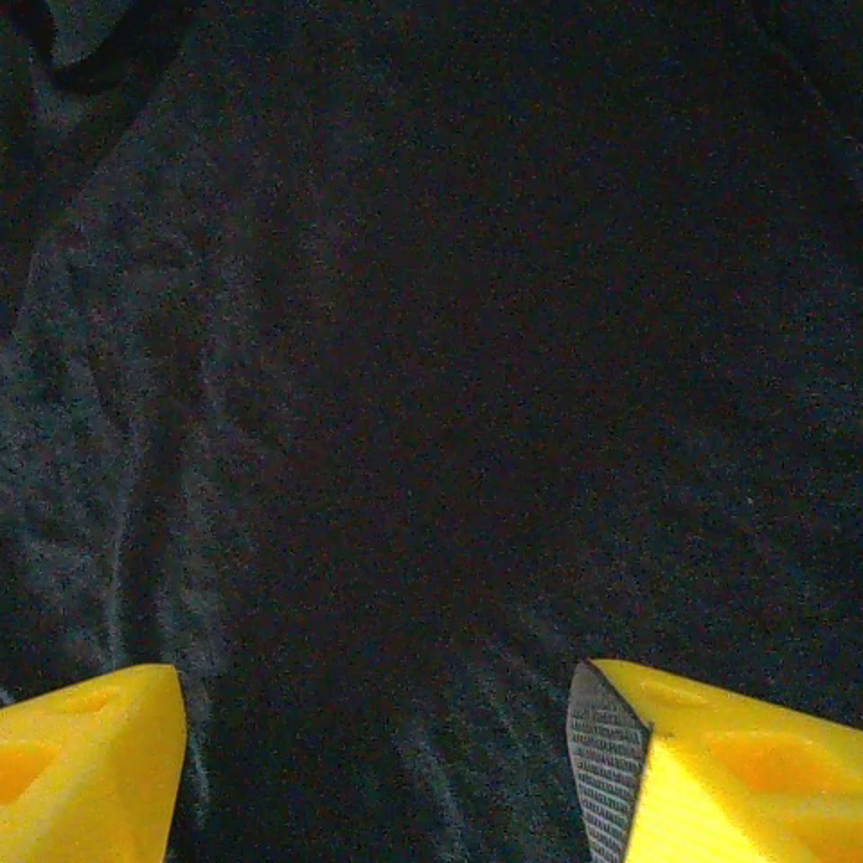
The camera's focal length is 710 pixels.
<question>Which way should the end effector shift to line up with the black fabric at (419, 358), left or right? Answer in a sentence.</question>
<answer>With the gripper as reference, the black fabric at (419, 358) sits to the right.</answer>
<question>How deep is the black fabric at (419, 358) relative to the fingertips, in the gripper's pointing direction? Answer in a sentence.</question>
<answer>The black fabric at (419, 358) lies ahead of the gripper tips, along the gripper axis, by 0.101 meters.</answer>
